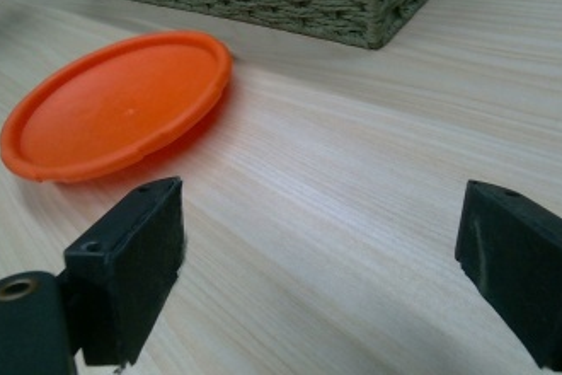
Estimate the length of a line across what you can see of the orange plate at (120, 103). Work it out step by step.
Real size ≈ 14.8 cm
Opposite edges: (4, 162), (228, 50)
Size in the image = √((228 − 4)² + (162 − 50)²) = 250 px
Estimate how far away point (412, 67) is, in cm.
20.9
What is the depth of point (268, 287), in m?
0.148
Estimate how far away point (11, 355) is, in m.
0.047
